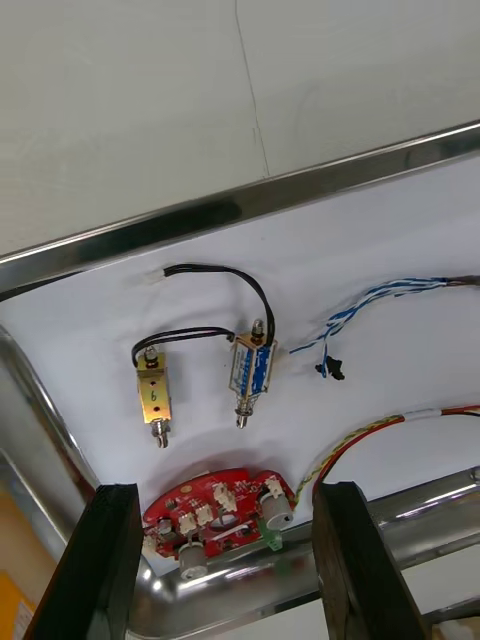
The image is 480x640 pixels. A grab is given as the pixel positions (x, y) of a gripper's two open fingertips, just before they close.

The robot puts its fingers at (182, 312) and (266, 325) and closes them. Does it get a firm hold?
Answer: No

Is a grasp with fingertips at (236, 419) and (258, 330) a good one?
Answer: No

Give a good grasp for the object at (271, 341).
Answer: [[207, 372], [284, 379]]

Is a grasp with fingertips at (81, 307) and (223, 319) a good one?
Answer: No

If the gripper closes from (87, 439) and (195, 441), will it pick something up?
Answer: No

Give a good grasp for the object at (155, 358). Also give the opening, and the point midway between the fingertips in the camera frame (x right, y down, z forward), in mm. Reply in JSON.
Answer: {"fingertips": [[116, 393], [190, 394]], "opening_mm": 37, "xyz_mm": [-38, 42, 198]}

